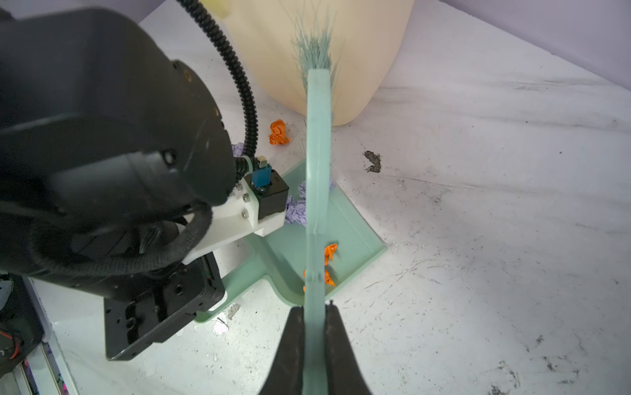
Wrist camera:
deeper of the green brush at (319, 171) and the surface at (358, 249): the surface at (358, 249)
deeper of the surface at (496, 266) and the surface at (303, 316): the surface at (496, 266)
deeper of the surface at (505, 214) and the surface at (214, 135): the surface at (505, 214)
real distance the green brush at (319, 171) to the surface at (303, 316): 5.2 centimetres
